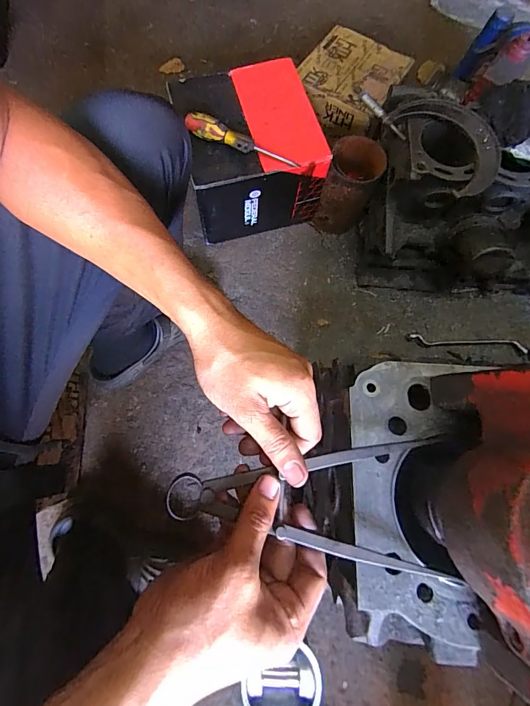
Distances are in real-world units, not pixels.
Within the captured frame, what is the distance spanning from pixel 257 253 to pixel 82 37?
83.3 centimetres

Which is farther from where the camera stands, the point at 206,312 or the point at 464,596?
the point at 464,596

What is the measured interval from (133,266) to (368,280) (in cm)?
56.9

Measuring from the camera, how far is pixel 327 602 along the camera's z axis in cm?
67.7

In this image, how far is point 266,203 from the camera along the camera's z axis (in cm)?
65.2

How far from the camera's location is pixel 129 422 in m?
0.70

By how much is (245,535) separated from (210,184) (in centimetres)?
48.0

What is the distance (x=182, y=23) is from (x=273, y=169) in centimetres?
69.7

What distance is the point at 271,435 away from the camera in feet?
0.90

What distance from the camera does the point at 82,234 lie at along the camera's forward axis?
10.71 inches

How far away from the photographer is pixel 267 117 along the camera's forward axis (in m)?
0.58

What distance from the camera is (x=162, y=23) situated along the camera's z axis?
2.828 feet

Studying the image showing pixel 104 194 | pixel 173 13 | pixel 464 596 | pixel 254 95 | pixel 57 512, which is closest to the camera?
pixel 104 194

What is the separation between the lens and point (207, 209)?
2.035 ft

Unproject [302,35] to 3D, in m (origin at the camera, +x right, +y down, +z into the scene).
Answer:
(0.102, -0.845, 0.858)

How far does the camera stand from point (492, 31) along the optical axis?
661 millimetres

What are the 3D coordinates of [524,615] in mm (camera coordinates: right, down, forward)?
(118, 114, 207)

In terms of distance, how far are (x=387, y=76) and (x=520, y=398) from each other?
69.1cm

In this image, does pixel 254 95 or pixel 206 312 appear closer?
pixel 206 312

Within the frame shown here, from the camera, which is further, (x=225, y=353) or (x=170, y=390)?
(x=170, y=390)

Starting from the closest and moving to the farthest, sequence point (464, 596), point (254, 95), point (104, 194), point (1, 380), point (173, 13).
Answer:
point (104, 194)
point (464, 596)
point (1, 380)
point (254, 95)
point (173, 13)

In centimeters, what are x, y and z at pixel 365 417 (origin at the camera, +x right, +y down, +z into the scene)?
(8.3, 4.7, 33.6)

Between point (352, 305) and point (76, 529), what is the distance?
23.48 inches
